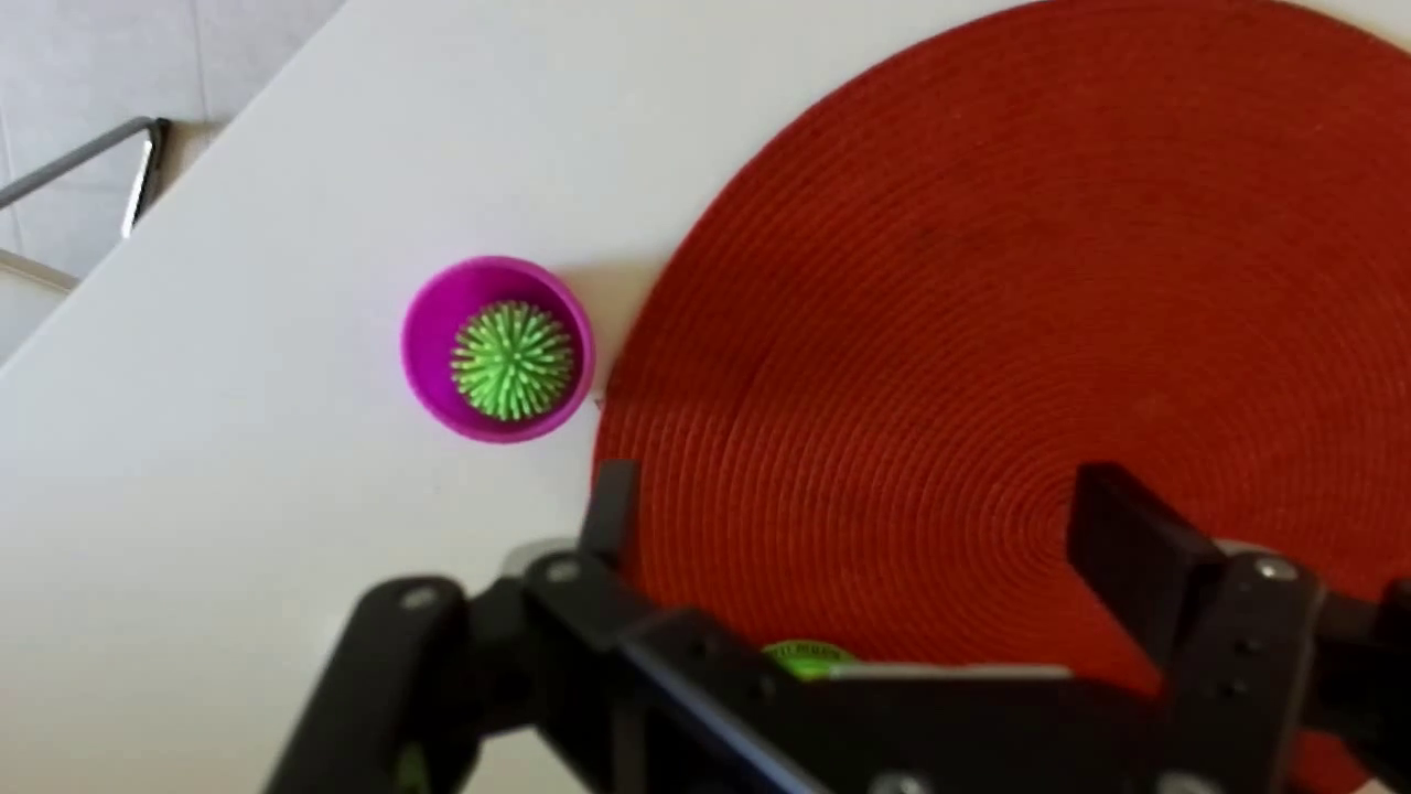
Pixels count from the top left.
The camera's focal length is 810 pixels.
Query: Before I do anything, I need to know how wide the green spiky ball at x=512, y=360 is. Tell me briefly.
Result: Approximately 0.038 metres.
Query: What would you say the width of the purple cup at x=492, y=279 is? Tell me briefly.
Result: Something like 0.059 metres.
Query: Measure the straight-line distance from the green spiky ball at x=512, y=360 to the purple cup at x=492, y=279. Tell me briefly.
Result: Somewhere around 0.027 metres.
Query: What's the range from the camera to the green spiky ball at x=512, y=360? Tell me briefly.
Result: 0.259 metres, roughly.
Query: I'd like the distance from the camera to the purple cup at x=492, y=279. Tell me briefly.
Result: 0.259 metres or so.
